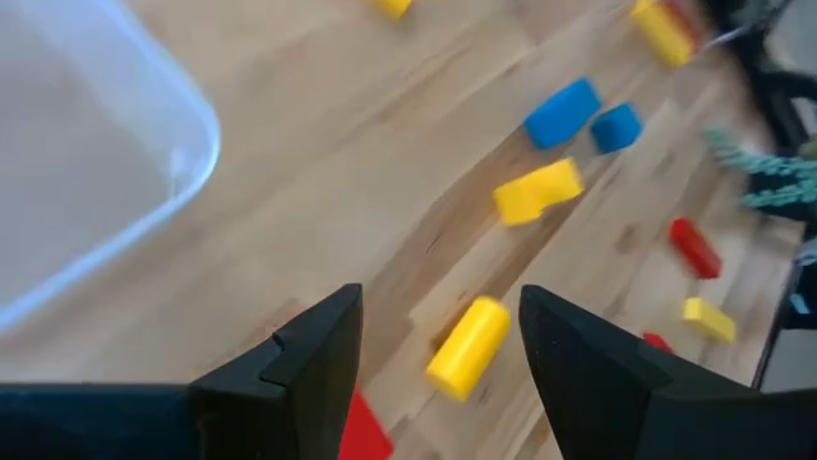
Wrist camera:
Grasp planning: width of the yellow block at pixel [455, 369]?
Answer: 1.2 in.
